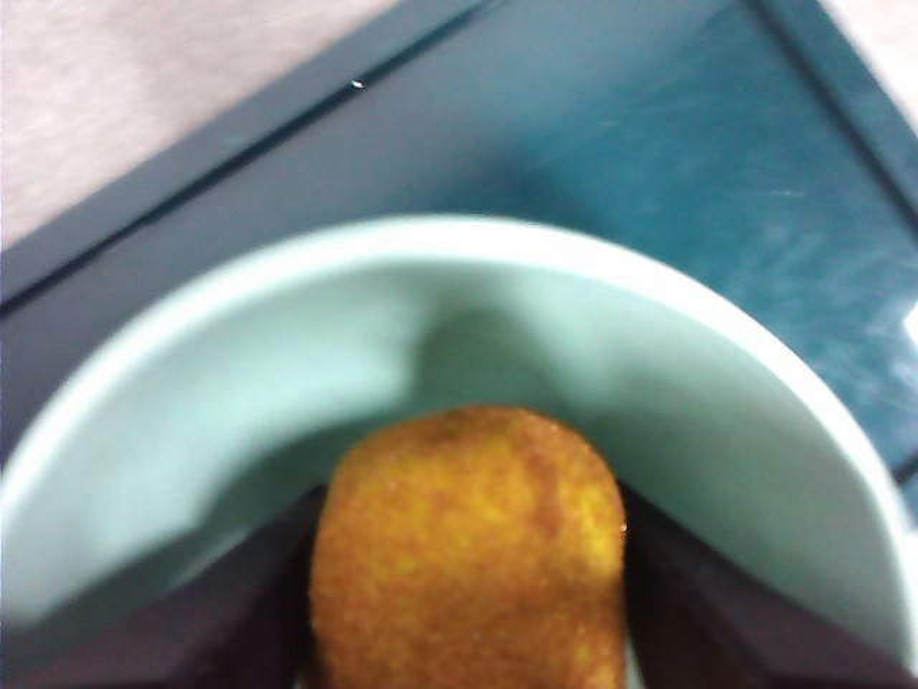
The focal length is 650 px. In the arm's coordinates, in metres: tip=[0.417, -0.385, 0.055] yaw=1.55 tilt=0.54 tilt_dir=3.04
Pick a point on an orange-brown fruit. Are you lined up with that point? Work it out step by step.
Orange-brown fruit: pixel (466, 530)
Where the gripper would land: (475, 502)
Error right in the image ~ -0.003 m
Error up in the image ~ -0.002 m
Image right, in the arm's axes = (cos(yaw), sin(yaw)) = (cos(1.55), sin(1.55)) = (0.021, 1.000)
Image up, in the arm's axes = (-sin(yaw), cos(yaw)) = (-1.000, 0.021)
Move = error right * image right + error up * image up = -0.003 * (0.021, 1.000) + (-0.002) * (-1.000, 0.021) = (0.002, -0.003) m
Target = tip + move = (0.417, -0.385) + (0.002, -0.003) = (0.419, -0.388) m
Length of the move = sqrt(0.002**2 + (-0.003)**2) = 0.004 m
Lined up (within 0.02 m)? 0.004 < 0.02, so yes
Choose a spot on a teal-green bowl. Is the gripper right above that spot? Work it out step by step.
Teal-green bowl: pixel (172, 359)
Where the gripper would land: (475, 502)
Error right in the image ~ -0.047 m
Error up in the image ~ 0.023 m
Image right, in the arm's axes = (cos(yaw), sin(yaw)) = (cos(1.55), sin(1.55)) = (0.021, 1.000)
Image up, in the arm's axes = (-sin(yaw), cos(yaw)) = (-1.000, 0.021)
Move = error right * image right + error up * image up = -0.047 * (0.021, 1.000) + 0.023 * (-1.000, 0.021) = (-0.024, -0.047) m
Target = tip + move = (0.417, -0.385) + (-0.024, -0.047) = (0.393, -0.432) m
Length of the move = sqrt((-0.024)**2 + (-0.047)**2) = 0.053 m
Lined up (within 0.02 m)? 0.053 >= 0.02, so no
